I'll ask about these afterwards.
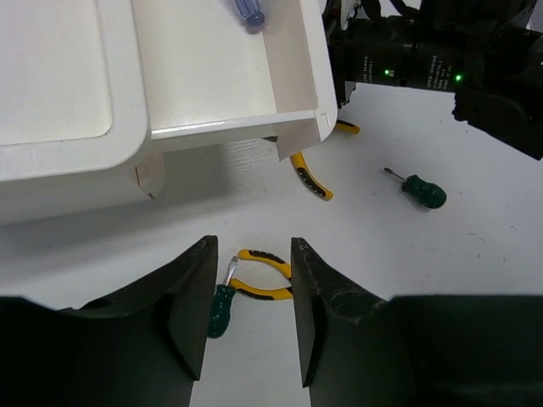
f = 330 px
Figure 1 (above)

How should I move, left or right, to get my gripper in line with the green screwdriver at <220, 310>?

left

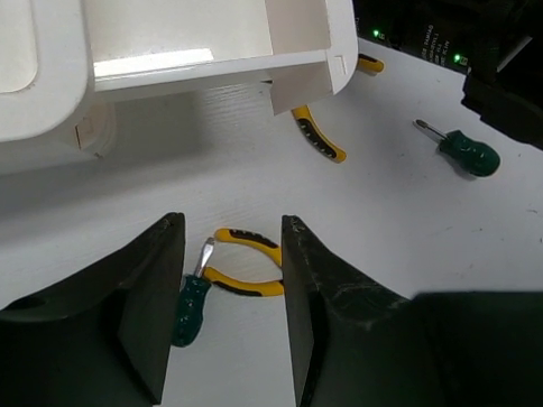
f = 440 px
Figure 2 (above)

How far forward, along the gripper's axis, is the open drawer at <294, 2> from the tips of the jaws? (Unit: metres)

0.124

